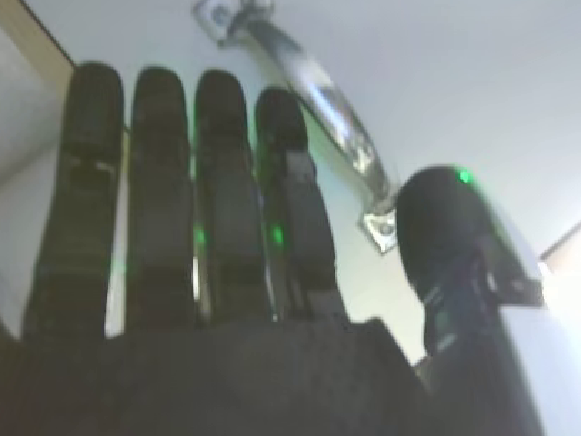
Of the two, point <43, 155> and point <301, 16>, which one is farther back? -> point <43, 155>
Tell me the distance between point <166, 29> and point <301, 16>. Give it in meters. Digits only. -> 0.062
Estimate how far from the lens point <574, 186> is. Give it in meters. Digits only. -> 0.220
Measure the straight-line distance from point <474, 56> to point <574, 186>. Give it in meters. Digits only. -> 0.083
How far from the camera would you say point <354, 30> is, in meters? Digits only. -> 0.221
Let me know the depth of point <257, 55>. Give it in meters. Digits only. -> 0.216
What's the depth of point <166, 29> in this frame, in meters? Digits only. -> 0.220
